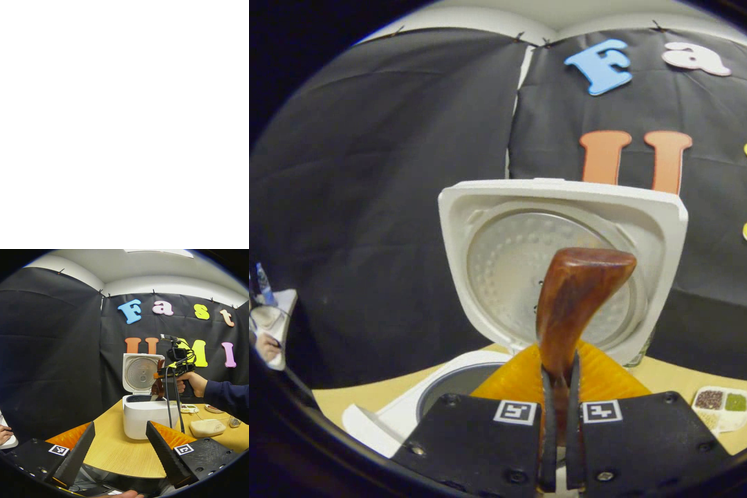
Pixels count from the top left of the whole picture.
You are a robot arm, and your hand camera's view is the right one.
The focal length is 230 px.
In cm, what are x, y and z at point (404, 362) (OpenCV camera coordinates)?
(-44.7, 53.1, 78.1)

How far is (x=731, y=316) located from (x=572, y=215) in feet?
1.735

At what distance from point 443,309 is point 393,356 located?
0.342 metres

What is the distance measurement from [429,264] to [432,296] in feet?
0.477

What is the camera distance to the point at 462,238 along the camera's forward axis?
0.821 ft

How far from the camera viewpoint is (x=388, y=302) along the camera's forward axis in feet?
2.483

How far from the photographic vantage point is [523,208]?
188 mm

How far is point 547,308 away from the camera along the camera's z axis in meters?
0.085

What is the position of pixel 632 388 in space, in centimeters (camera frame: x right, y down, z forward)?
(5.4, 7.2, 6.5)

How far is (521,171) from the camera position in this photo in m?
0.794

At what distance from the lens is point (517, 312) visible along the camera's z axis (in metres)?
0.249

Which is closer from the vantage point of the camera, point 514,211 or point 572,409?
point 572,409

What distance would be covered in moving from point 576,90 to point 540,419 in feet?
3.043

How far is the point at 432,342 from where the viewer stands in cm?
85.8

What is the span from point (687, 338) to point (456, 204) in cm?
61.4

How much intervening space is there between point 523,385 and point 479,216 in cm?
17.8

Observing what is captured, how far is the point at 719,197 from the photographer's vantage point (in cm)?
29.6

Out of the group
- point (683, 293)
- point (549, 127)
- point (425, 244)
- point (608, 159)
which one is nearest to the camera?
point (683, 293)

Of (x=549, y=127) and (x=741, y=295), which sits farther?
(x=549, y=127)

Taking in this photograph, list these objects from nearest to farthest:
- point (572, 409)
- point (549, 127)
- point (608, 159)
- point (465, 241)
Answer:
point (572, 409) → point (465, 241) → point (608, 159) → point (549, 127)

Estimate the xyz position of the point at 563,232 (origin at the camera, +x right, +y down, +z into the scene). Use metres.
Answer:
(0.053, -0.015, 0.176)

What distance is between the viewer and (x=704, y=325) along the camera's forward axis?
329 mm

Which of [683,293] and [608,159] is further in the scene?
[608,159]
